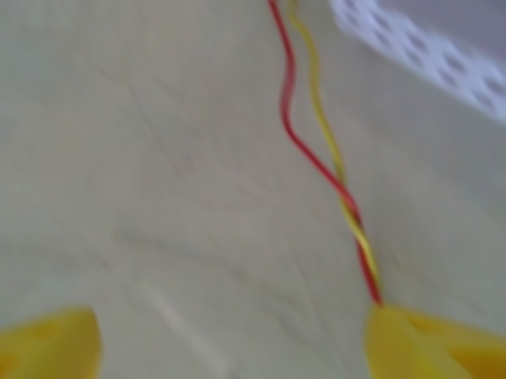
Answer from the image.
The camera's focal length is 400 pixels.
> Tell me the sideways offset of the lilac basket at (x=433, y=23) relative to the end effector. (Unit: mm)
50 to the right
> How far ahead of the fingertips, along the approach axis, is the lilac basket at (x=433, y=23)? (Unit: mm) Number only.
38
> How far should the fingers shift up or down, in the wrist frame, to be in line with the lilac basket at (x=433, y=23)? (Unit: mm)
63 up
